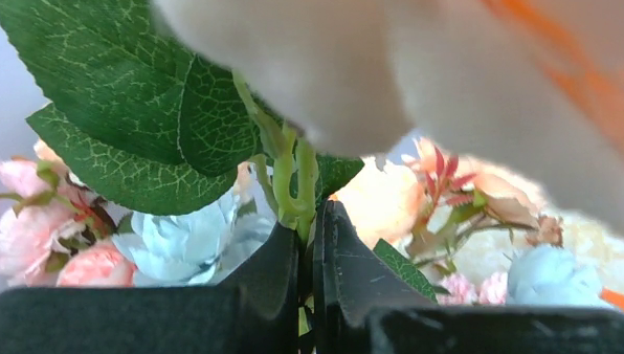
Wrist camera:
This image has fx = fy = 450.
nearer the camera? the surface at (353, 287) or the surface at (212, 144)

surface at (353, 287)

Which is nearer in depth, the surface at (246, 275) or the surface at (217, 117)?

surface at (246, 275)

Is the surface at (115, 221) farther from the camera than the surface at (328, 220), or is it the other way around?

surface at (115, 221)

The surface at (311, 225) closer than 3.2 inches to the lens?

No.

